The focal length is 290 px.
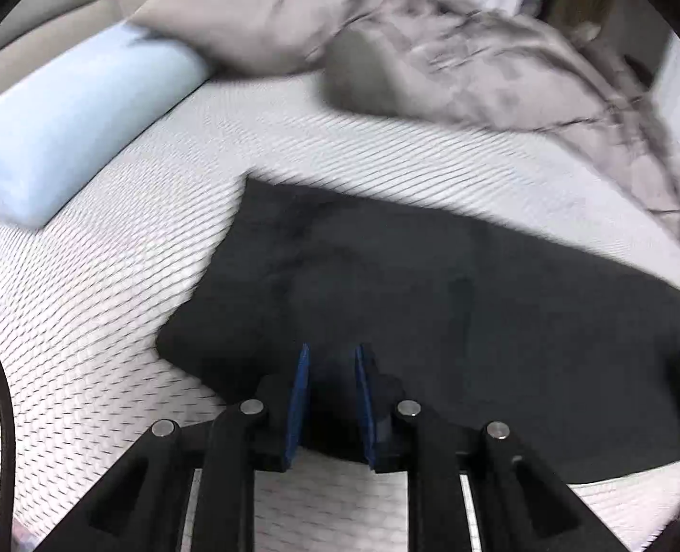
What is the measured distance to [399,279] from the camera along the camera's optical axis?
219 millimetres

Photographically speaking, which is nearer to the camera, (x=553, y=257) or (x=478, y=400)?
(x=478, y=400)

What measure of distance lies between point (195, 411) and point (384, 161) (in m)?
0.31

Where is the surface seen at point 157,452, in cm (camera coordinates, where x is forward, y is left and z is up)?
(5.2, 4.5, -4.4)

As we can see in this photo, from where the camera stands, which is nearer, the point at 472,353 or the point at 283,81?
the point at 472,353

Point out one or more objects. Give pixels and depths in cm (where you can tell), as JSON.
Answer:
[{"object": "pale blue bolster pillow", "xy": [64, 129]}, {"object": "bed", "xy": [101, 310]}, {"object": "black pants", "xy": [436, 319], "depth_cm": 20.2}]

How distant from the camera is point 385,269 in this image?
0.731ft

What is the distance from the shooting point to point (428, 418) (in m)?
0.07

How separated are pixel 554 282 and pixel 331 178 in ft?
0.83

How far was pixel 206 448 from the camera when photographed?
6.0 centimetres

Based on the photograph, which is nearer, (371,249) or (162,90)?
(371,249)

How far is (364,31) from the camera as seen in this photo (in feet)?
1.23

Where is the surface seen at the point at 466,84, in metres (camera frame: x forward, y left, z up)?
(0.400, -0.223, 0.337)

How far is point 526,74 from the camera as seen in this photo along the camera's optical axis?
0.41 m

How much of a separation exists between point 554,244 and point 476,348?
0.598 feet

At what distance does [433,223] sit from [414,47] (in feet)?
1.33

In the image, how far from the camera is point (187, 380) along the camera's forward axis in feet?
0.56

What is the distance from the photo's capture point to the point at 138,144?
0.33 meters
